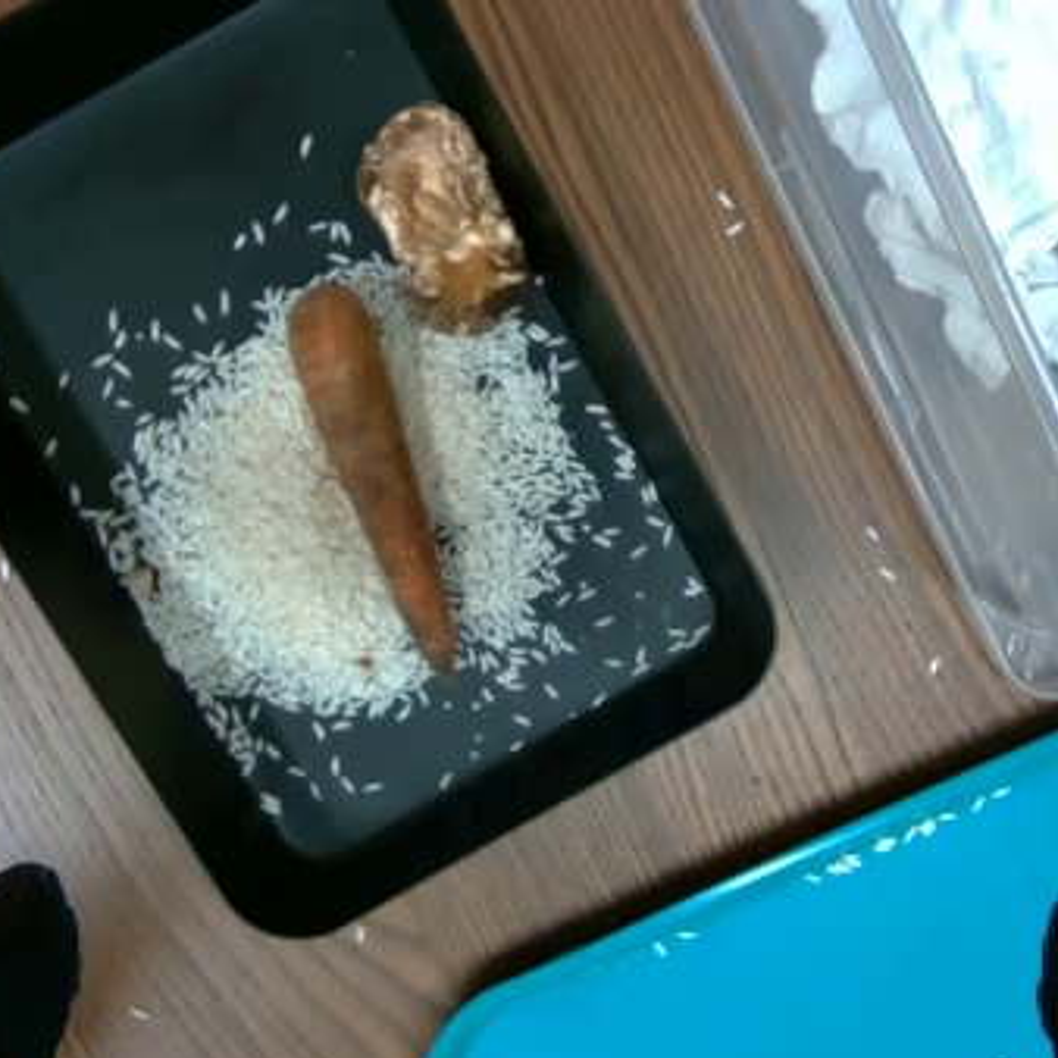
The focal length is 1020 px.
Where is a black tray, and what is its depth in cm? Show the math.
Pixel: (70, 161)
Endpoints: (14, 561), (571, 248)
Size in the image = √((571 - 14)² + (561 - 248)²) = 639 px
Actual size ≈ 19.9 cm
Depth = focal length · actual size / size in the image = 1020 · 19.9 / 639 = 31.8 cm
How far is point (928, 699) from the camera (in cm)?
35.2
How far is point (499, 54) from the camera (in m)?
0.321
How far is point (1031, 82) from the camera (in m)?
0.294
